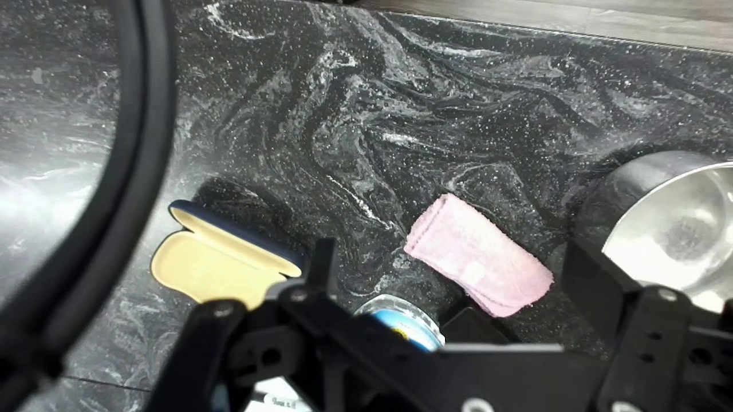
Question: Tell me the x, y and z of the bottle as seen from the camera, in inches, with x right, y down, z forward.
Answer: (2.6, 5.1, 18.7)

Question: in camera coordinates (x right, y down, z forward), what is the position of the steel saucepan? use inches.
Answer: (12.4, 0.7, 16.6)

